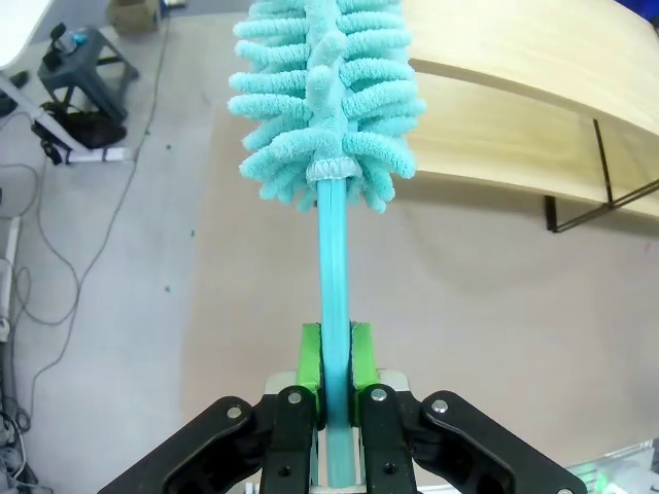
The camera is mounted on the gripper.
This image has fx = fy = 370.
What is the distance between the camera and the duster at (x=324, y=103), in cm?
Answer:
11.3
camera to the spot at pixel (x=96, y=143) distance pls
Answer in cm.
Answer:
133.9
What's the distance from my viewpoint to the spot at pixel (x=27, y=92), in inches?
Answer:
52.5
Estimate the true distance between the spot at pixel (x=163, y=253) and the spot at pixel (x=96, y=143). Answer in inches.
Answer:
23.2
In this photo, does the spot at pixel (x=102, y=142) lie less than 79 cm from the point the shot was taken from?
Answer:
No.
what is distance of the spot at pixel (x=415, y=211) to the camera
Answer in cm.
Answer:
56.4
